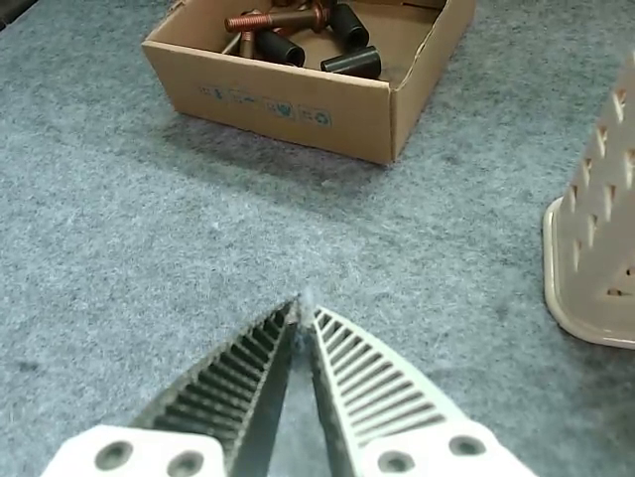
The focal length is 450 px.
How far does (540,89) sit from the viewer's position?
10.14 inches

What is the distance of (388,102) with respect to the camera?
0.668ft

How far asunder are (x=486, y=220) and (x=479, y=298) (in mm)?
42

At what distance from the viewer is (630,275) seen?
142 millimetres

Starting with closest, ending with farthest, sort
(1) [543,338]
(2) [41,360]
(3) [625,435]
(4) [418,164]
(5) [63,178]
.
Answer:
(3) [625,435], (1) [543,338], (2) [41,360], (4) [418,164], (5) [63,178]

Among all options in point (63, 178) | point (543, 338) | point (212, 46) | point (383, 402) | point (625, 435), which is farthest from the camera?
point (212, 46)

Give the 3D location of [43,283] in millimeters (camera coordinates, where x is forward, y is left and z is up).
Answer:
(232, 141, -23)

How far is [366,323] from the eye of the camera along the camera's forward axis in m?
0.194

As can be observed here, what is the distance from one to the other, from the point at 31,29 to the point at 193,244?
0.306 metres

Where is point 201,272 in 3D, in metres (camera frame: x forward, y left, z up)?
(0.222, 0.057, -0.017)

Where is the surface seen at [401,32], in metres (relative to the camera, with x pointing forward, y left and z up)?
(0.306, -0.058, 0.140)

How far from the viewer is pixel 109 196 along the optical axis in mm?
261

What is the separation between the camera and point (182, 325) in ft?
0.678

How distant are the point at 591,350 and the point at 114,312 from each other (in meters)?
0.208

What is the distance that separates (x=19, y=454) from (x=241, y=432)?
15.8cm

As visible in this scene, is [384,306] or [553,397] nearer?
[553,397]

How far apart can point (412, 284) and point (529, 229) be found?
61mm

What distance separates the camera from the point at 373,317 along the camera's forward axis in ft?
0.640

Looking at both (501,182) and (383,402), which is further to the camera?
(501,182)

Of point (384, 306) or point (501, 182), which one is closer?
point (384, 306)

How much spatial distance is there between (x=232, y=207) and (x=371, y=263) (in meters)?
0.084

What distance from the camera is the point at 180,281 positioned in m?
0.221

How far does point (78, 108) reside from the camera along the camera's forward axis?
1.030 ft
